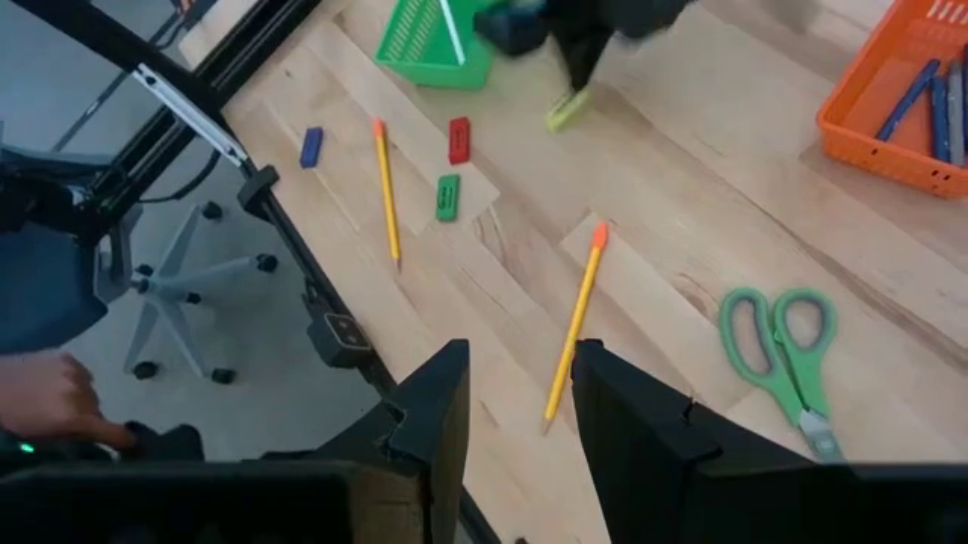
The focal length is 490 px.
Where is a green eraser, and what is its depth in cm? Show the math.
Location: (448, 183)
Edge pixels: (446, 221), (449, 174)
Apparent size = √((449 - 446)² + (221 - 174)²) = 47 px
Actual size ≈ 5.0 cm
Distance = focal length × actual size / apparent size = 490 × 5.0 / 47 = 52.1 cm
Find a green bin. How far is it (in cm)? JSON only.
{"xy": [428, 44], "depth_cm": 54.8}
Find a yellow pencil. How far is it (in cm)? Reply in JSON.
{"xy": [599, 239], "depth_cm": 42.3}
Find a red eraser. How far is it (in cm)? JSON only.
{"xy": [459, 153], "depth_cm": 49.9}
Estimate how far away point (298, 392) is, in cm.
151.1
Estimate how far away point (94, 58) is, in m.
2.56
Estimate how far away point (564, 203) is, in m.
0.45
